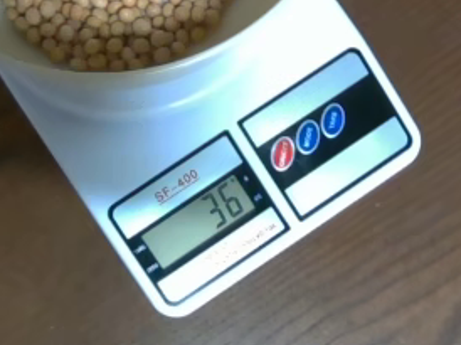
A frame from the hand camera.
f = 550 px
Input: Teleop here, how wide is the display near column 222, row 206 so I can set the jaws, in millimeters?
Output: 19 mm
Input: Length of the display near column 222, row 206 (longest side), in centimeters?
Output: 5.1 cm
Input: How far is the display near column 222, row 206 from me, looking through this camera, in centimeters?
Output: 25.3 cm
